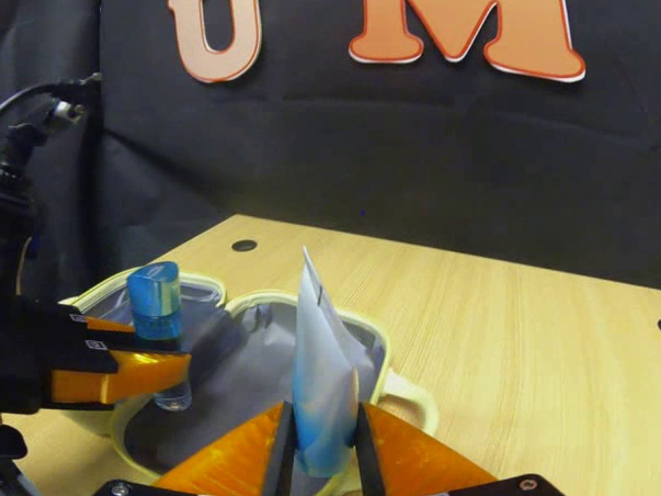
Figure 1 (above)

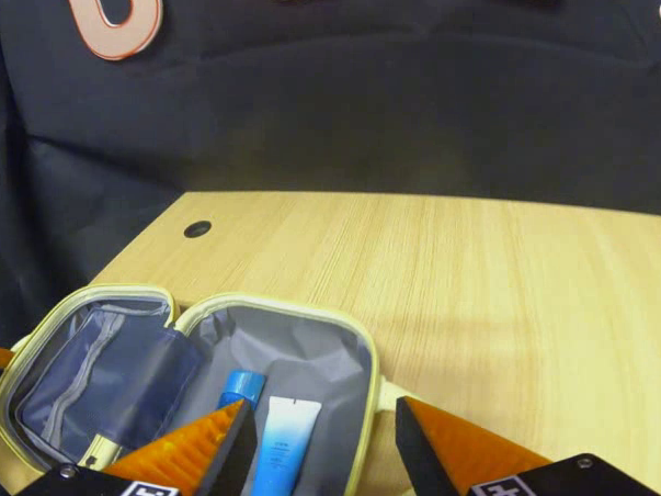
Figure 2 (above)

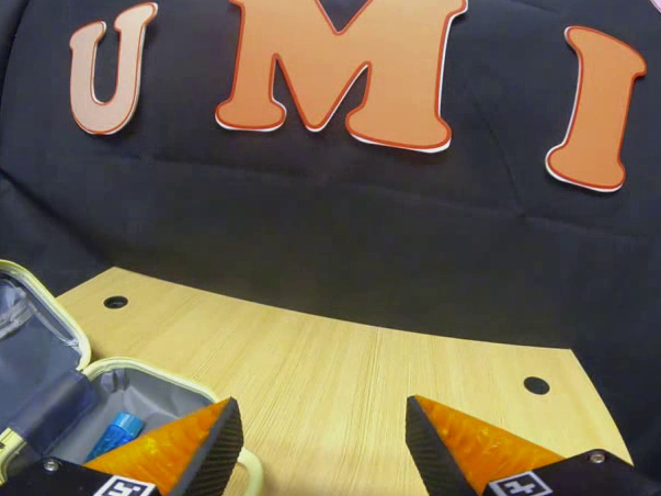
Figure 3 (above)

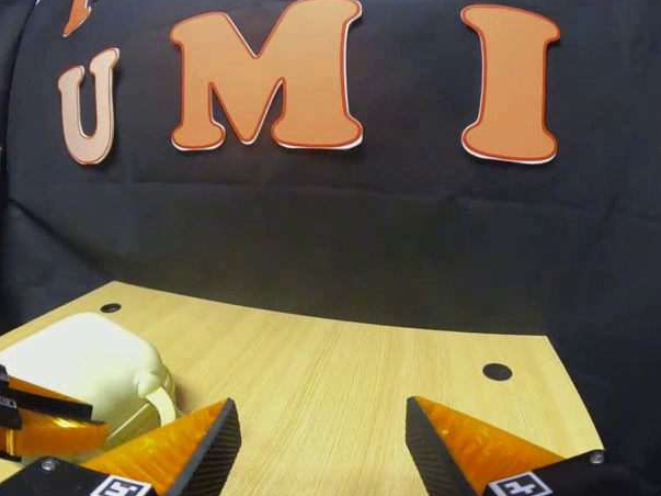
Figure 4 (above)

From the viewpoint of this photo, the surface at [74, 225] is 78 cm away.
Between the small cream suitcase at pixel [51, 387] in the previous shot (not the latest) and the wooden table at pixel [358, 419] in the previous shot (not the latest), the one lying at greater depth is the wooden table.
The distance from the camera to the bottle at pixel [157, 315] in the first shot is 21 cm.
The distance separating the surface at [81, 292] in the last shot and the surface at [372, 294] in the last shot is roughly 87 cm.
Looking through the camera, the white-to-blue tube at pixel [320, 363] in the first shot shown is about 11 cm away.
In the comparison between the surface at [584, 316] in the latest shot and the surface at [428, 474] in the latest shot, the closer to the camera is the surface at [428, 474] in the latest shot.
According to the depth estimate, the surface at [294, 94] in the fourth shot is 52 cm from the camera.
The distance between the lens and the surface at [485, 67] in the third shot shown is 40 cm.
